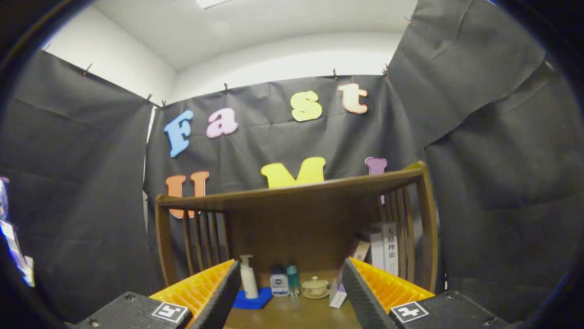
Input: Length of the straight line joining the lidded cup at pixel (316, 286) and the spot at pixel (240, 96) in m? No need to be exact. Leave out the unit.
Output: 1.36
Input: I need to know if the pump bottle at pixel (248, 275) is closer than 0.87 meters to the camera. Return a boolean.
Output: true
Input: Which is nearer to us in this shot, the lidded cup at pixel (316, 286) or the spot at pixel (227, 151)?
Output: lidded cup at pixel (316, 286)
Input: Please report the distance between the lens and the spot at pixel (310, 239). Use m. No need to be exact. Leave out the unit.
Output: 0.62
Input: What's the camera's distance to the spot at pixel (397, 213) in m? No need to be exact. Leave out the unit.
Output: 0.43
